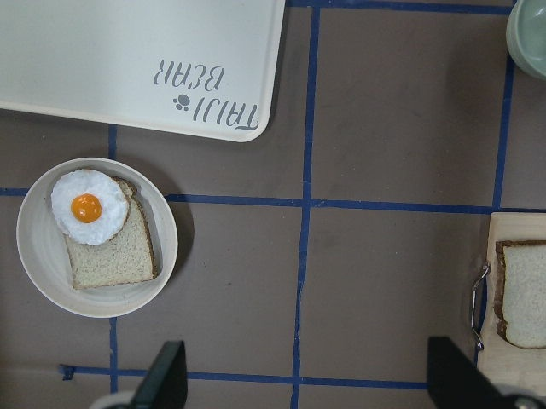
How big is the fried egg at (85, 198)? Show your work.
True size: about 9.2 cm
Endpoints: (72, 172), (106, 240)
Size in pixels = sqrt((106 - 72)^2 + (240 - 172)^2) = 76 px
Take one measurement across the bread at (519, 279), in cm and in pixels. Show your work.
True size: about 13.8 cm
Endpoints: (519, 241), (519, 347)
Size in pixels = 347 - 241 = 106 px
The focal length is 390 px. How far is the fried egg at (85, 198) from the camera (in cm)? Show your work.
Depth = focal length * true size / size in pixels = 390 * 9.2 / 76 = 47.2 cm
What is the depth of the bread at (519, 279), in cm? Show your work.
Depth = focal length * true size / size in pixels = 390 * 13.8 / 106 = 50.8 cm
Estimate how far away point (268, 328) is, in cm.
51.8
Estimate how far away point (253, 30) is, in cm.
47.1
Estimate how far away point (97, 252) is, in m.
0.492
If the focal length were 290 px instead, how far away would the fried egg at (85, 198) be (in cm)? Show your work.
Depth = focal length * true size / size in pixels = 290 * 9.2 / 76 = 35.1 cm
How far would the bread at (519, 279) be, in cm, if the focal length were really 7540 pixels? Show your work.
Depth = focal length * true size / size in pixels = 7540 * 13.8 / 106 = 981.6 cm
